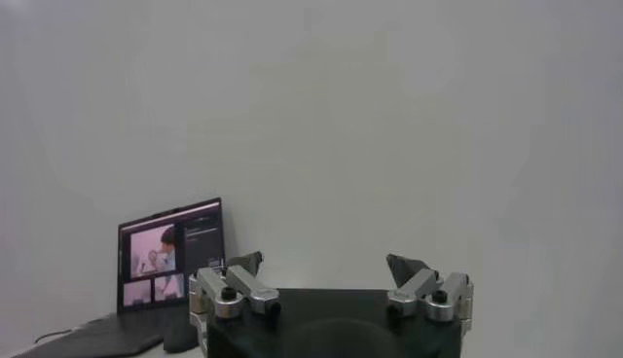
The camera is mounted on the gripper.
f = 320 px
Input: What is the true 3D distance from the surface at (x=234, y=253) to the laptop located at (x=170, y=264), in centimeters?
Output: They're about 19 cm apart.
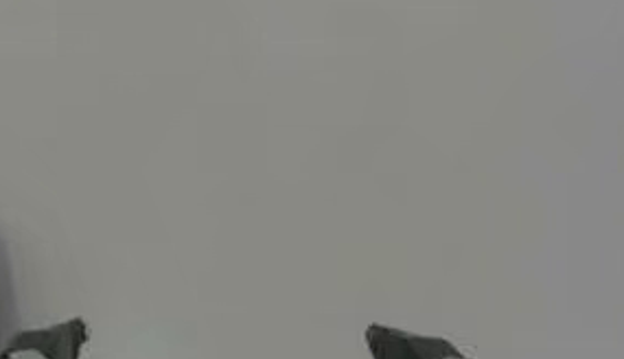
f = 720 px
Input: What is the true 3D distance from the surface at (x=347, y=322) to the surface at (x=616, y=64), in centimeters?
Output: They're about 35 cm apart.
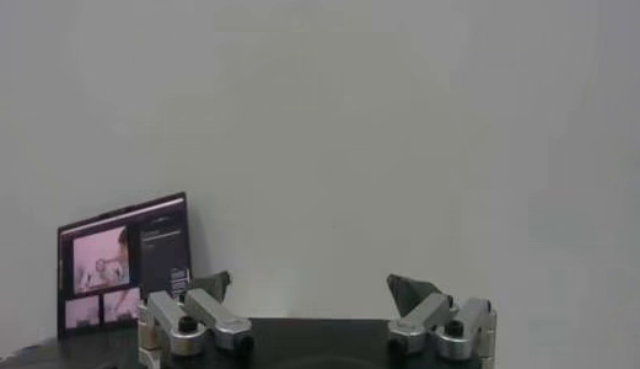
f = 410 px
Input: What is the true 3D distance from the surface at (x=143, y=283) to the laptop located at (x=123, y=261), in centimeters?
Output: They're about 8 cm apart.
